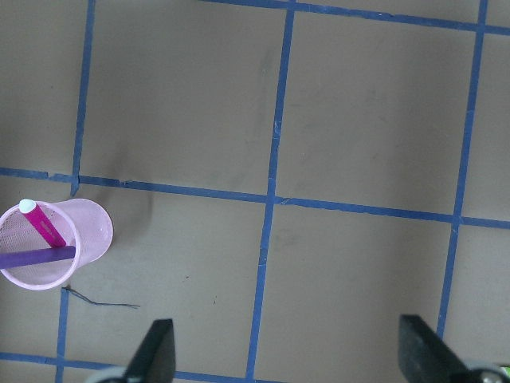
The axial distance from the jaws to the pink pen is 199 mm.
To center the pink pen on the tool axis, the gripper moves 232 mm left and 20 mm up.
